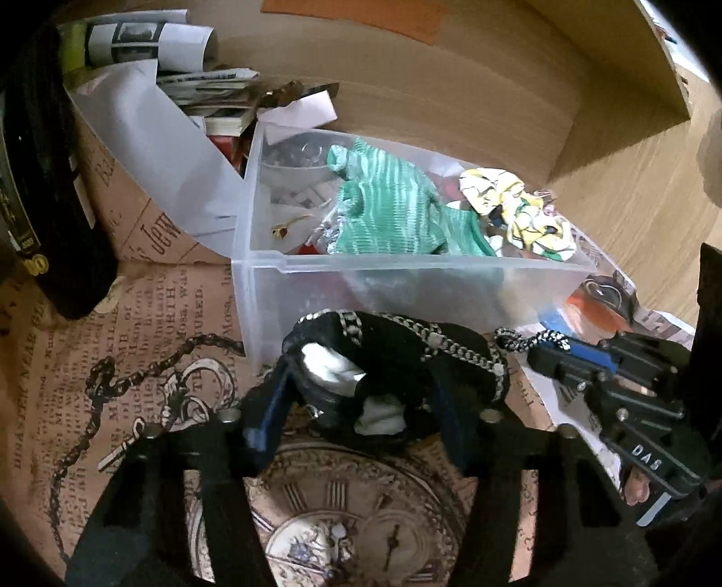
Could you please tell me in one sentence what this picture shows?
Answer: A black gripper is at a soft black item with silver chain-like trim, in front of a clear plastic container holding colourful fabric items.
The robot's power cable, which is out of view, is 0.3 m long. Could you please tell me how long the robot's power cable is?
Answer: 0.3 m
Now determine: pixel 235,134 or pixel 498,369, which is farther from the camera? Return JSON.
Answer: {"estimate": "pixel 235,134"}
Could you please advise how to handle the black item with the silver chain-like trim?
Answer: Grip it gently by its soft part and avoid snagging the chain-like trim.
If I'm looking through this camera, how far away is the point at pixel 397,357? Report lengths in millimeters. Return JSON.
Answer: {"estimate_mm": 104}
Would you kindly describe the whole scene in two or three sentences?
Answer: A translucent plastic container with green and yellow-patterned fabric items sits on a brown surface printed with old-style text, chains and a clock face. Black gripper jaws reach in from the bottom towards a dark, chain-trimmed item, and another black gripper labelled DAS is visible on the right. Wooden panels, papers and a dark fuzzy item surround the container.
